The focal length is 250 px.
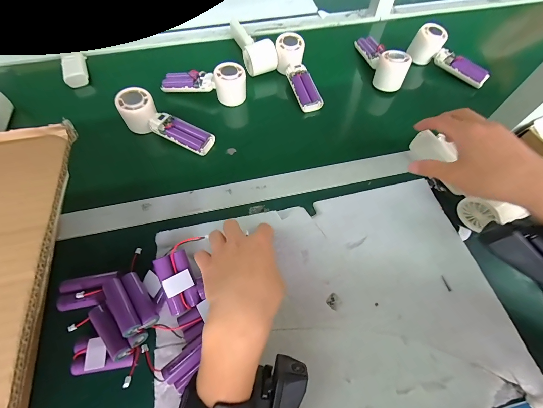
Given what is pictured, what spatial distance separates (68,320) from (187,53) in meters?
0.571

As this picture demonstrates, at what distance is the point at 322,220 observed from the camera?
1.175ft

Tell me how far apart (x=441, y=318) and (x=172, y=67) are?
2.290 feet

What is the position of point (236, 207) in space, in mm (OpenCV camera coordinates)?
(-52, 5, 379)

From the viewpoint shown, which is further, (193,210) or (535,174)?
(193,210)

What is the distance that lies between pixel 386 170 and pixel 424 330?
0.734 ft

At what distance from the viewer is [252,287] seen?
20.8 centimetres

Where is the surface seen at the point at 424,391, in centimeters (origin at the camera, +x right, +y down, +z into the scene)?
(15.9, 19.4, 26.3)

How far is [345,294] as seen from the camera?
0.316 meters

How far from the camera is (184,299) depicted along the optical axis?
29.0 cm

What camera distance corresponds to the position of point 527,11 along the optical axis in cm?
95.3

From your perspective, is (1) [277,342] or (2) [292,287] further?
(2) [292,287]

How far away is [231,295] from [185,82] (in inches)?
16.78

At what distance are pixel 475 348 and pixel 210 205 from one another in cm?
37.0

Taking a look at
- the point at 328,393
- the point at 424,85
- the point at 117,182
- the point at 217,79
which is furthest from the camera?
the point at 424,85

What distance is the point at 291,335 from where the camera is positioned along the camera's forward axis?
0.291m

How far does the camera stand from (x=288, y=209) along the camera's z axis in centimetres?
36.9

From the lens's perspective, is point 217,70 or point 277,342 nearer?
point 277,342

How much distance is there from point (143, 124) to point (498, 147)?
475mm

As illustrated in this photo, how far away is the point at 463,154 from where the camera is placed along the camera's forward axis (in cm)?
27.2

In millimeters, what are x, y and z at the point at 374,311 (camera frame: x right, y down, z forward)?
(123, 129, 305)

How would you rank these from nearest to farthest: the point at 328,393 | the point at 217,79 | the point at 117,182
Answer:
the point at 328,393 → the point at 117,182 → the point at 217,79

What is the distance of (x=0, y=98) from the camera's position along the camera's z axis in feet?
1.469
